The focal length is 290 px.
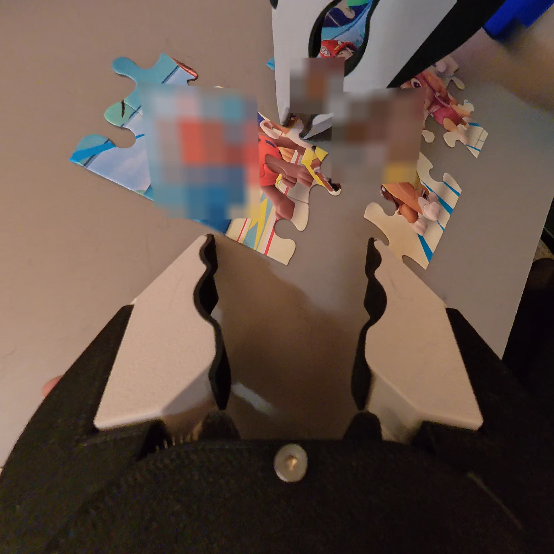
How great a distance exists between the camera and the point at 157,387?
0.069 meters

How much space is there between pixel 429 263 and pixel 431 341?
141mm

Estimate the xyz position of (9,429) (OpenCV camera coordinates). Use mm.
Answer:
(-100, 57, 118)

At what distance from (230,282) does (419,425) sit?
112 mm

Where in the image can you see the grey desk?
(29, 221)

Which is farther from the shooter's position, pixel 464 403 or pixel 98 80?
pixel 98 80

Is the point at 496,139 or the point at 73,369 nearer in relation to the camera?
the point at 73,369

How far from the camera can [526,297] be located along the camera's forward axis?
0.248 m

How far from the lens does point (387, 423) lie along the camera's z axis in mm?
69

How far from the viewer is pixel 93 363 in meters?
0.076

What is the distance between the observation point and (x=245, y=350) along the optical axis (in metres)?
0.149

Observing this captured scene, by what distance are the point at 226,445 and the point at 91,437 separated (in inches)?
1.13

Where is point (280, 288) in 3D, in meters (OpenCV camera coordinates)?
(0.003, 0.006, 0.161)

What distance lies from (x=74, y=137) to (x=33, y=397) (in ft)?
0.391

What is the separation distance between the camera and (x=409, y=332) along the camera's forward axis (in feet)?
0.260

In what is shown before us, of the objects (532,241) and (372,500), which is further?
(532,241)

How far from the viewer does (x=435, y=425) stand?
59 millimetres

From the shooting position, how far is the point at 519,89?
29.0 cm
